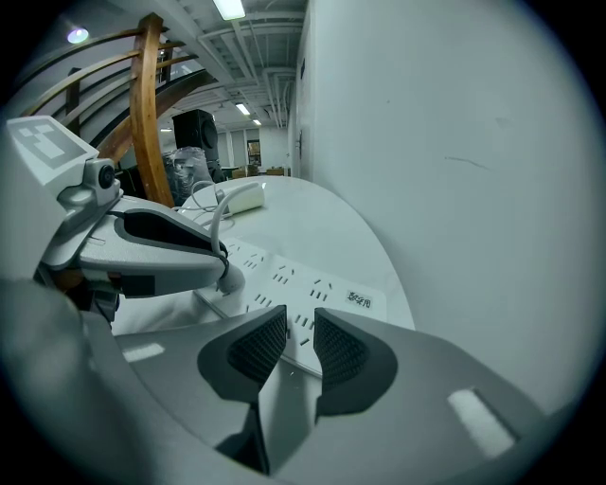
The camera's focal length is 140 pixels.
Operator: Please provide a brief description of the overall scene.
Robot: A gripper with dark, textured fingertips is positioned over a white surface on which a white power strip rests, while another robotic gripper is visible on the left. A plain white wall stands on the right. In the background are a wooden railing, a black speaker and a ceiling with exposed pipes and bright lights.
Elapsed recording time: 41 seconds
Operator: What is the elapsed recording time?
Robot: 41 seconds
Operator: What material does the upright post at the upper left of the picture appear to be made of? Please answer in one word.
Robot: Wood
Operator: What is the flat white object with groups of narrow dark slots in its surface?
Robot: It is a power strip with several sockets.
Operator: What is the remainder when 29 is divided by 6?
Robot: The remainder is 5.
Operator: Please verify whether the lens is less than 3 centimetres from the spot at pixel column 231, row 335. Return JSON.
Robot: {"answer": false}
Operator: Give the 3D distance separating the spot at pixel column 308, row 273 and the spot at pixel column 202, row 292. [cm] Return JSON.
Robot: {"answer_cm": 11.9}
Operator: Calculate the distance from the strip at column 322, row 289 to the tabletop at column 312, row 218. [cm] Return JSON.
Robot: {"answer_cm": 21.7}
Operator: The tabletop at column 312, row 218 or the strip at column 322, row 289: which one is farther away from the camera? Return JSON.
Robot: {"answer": "tabletop"}
